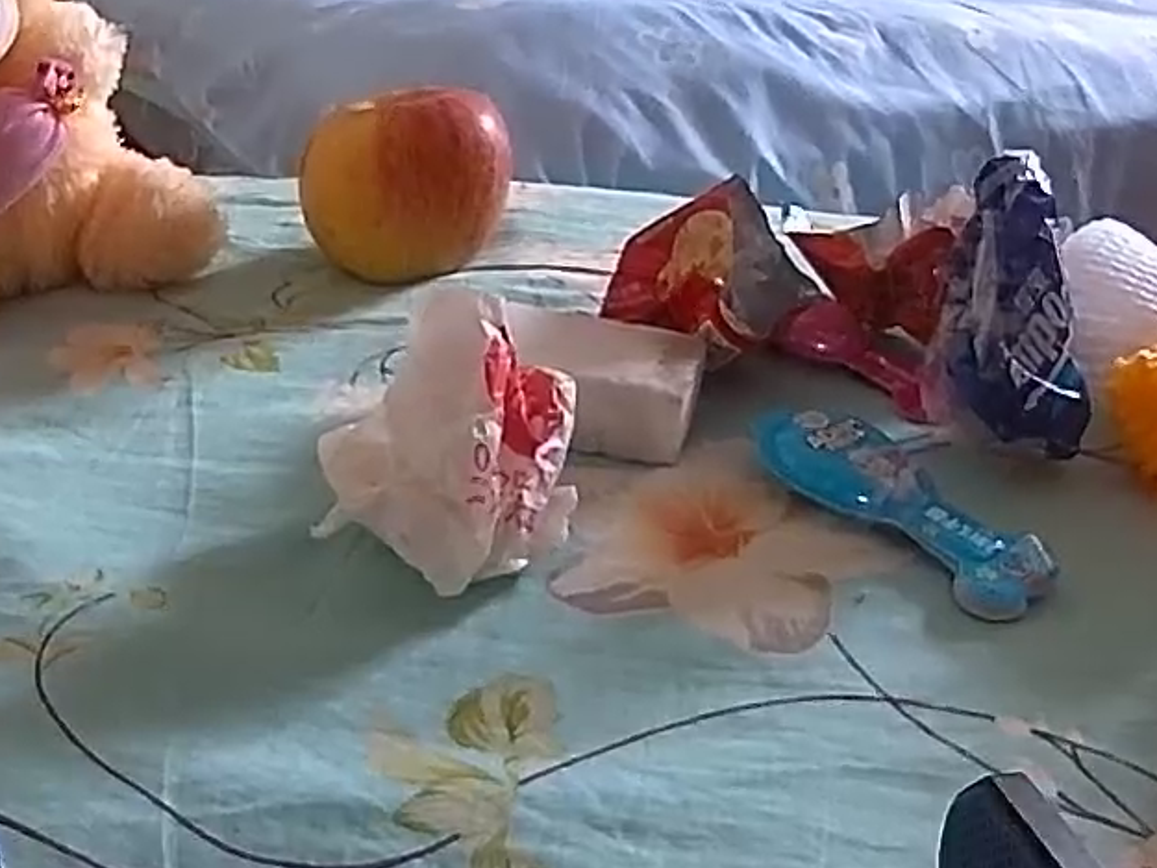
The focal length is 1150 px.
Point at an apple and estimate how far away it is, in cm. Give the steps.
Pixel: (408, 180)
Edges: (301, 201), (511, 171)
Size in pixels = √((511 − 301)² + (201 − 171)²) = 212 px
Real size ≈ 9.0 cm
Depth = focal length × real size ÷ size in pixels = 1150 × 9.0 ÷ 212 = 48.8 cm
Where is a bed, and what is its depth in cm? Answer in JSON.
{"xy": [796, 41], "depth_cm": 72.4}
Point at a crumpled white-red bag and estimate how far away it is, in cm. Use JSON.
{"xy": [463, 448], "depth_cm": 28.5}
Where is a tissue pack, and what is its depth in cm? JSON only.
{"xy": [630, 384], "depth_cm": 34.7}
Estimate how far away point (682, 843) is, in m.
0.23
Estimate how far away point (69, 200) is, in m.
0.47
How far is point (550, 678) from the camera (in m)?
0.27
